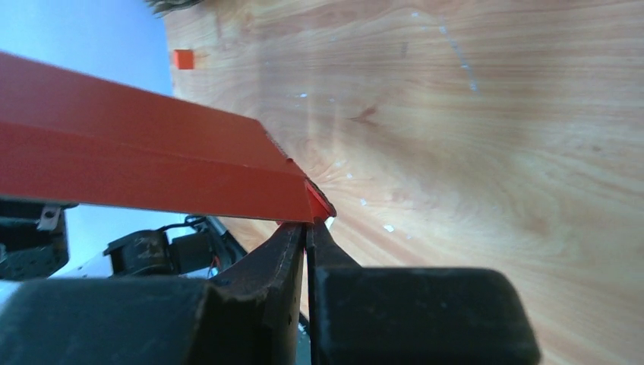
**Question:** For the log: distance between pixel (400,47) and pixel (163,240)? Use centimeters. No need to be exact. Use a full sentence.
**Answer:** A string stretched from pixel (400,47) to pixel (163,240) would measure 47 centimetres.

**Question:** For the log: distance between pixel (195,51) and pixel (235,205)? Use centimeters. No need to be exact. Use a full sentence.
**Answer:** A string stretched from pixel (195,51) to pixel (235,205) would measure 46 centimetres.

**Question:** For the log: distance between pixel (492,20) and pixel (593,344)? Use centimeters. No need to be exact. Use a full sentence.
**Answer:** A string stretched from pixel (492,20) to pixel (593,344) would measure 13 centimetres.

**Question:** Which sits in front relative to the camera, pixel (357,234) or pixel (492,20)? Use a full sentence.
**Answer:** Looking at pixel (357,234) and pixel (492,20), what sits nearer the lens is pixel (492,20).

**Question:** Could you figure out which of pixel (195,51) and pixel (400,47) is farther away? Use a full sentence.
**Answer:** As for pixel (195,51) and pixel (400,47), the farther away is pixel (195,51).

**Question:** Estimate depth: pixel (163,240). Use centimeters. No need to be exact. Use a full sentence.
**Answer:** The distance between the lens and pixel (163,240) is 51 centimetres.

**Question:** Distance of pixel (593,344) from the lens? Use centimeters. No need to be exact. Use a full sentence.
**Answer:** The camera sees pixel (593,344) at a depth of 12 centimetres.

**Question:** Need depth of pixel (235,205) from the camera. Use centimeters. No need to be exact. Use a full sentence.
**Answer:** The distance between the lens and pixel (235,205) is 11 centimetres.

